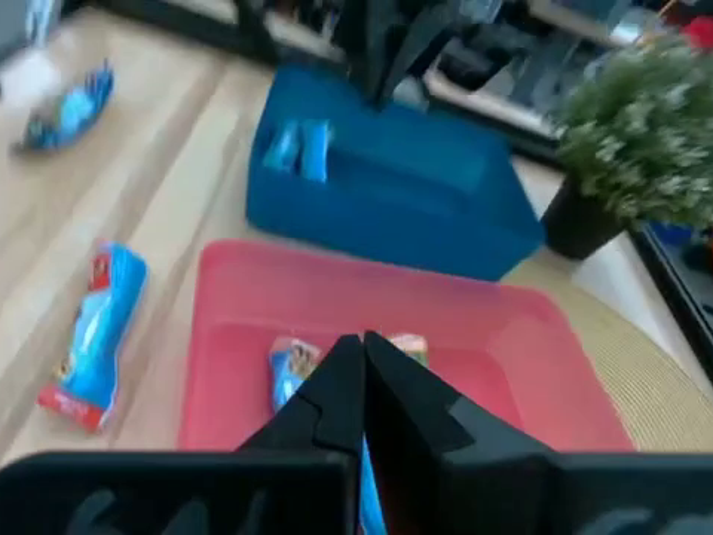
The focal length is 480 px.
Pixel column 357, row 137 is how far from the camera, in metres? 0.505m
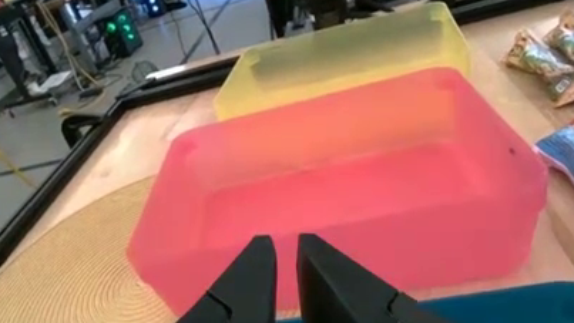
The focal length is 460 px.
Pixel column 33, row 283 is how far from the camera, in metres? 0.411m
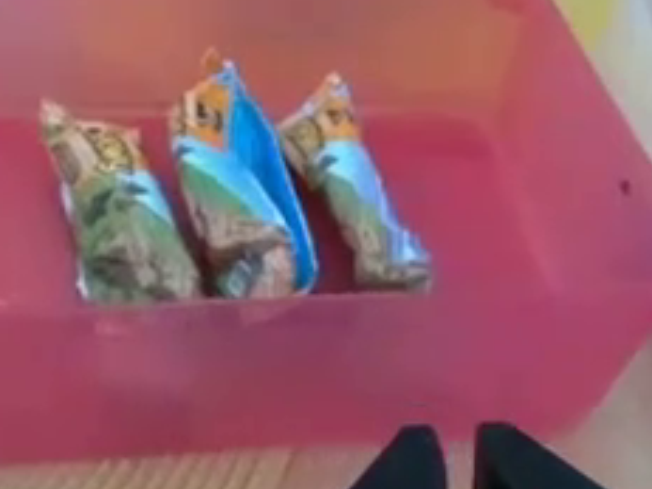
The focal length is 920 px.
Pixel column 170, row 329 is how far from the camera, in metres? 0.221m
